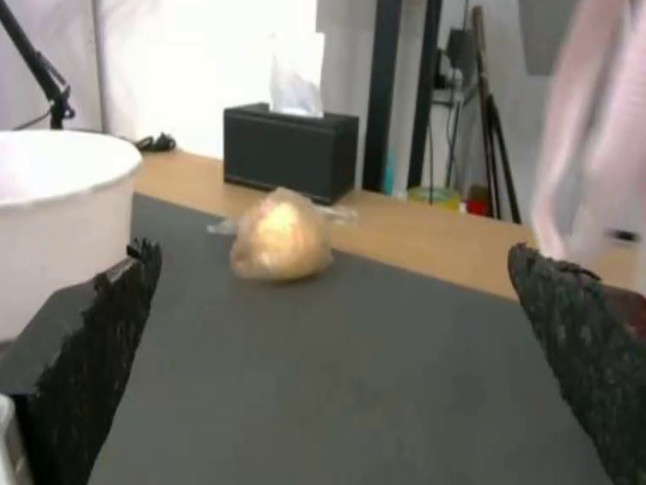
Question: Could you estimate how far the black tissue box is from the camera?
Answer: Approx. 0.670 metres.

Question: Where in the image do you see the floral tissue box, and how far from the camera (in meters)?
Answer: No floral tissue box visible.

